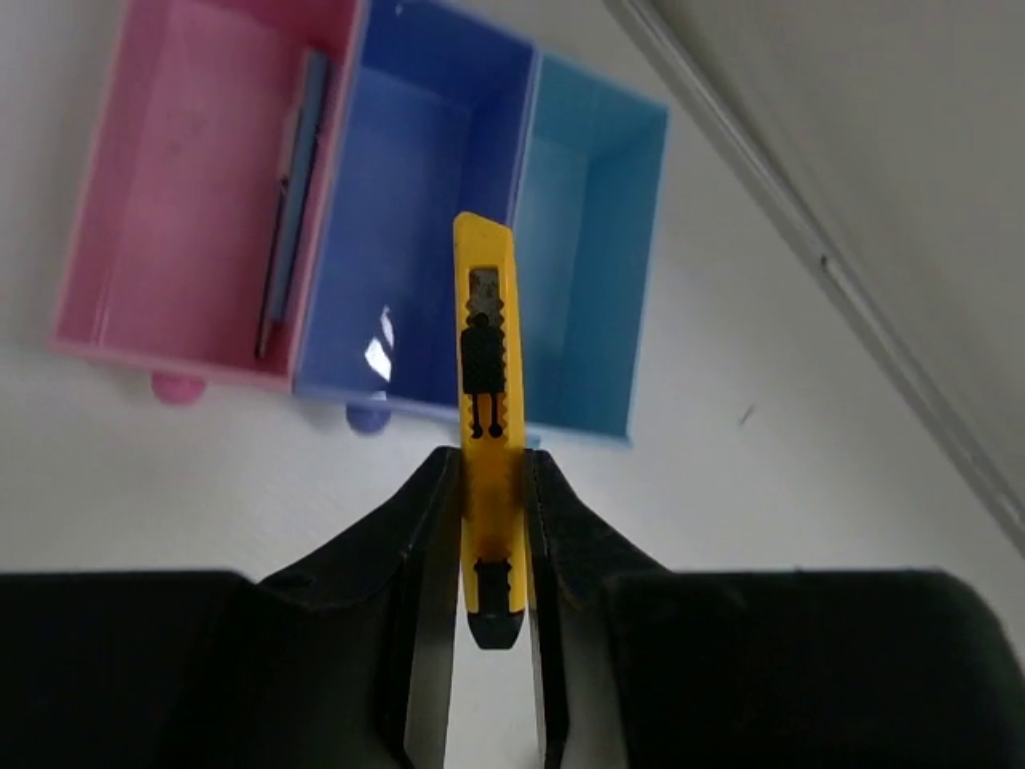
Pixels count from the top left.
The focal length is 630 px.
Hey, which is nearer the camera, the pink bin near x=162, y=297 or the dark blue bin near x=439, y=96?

pink bin

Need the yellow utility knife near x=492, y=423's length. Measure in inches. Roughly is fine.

4

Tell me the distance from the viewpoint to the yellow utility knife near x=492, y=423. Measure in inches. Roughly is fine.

5

